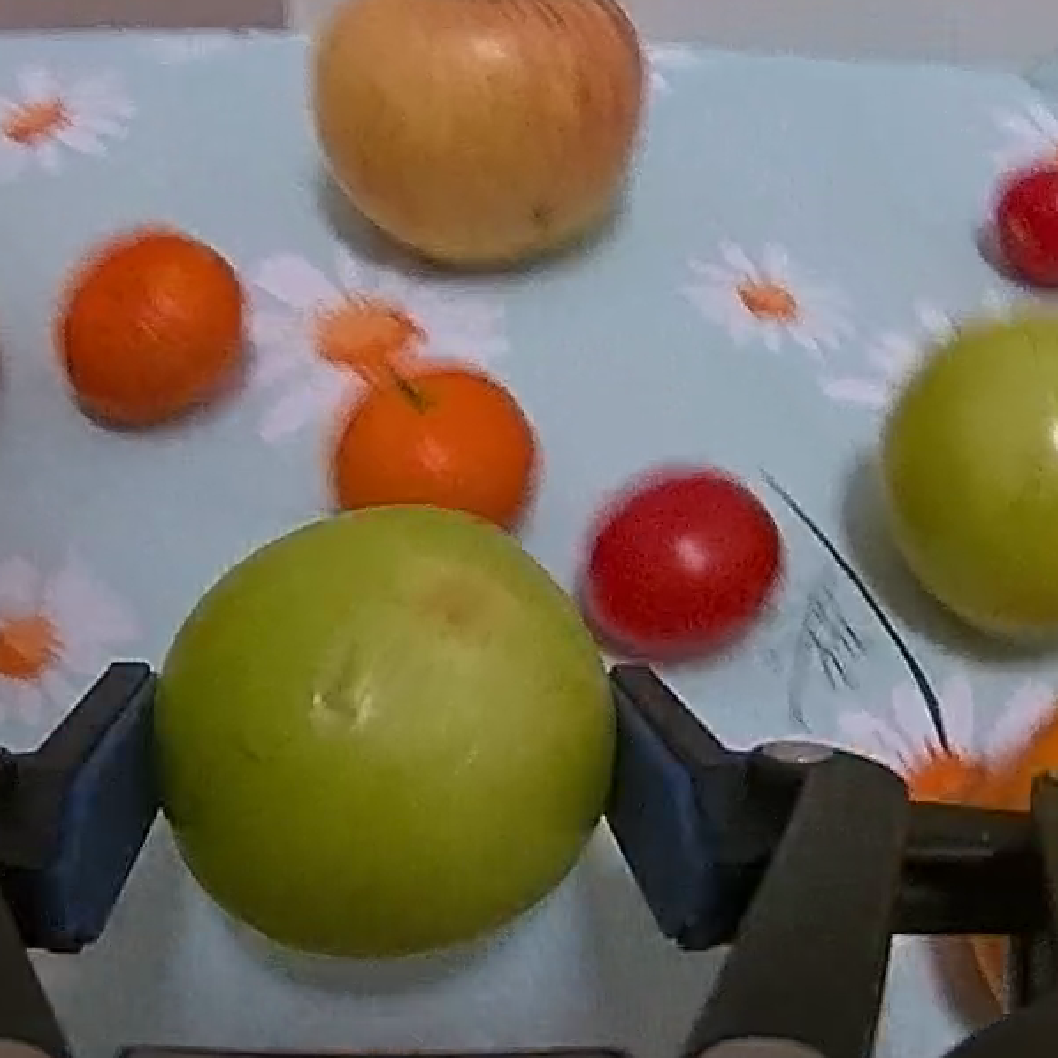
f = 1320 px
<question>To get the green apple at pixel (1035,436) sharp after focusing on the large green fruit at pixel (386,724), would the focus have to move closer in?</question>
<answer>no</answer>
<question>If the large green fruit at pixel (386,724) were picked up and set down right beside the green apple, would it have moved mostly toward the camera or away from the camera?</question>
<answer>away from the camera</answer>
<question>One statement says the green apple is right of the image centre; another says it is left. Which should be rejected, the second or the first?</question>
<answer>the second</answer>
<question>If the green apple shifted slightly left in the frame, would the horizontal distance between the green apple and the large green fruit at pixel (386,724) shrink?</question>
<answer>yes</answer>
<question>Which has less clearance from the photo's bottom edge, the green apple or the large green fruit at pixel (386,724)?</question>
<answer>the large green fruit</answer>
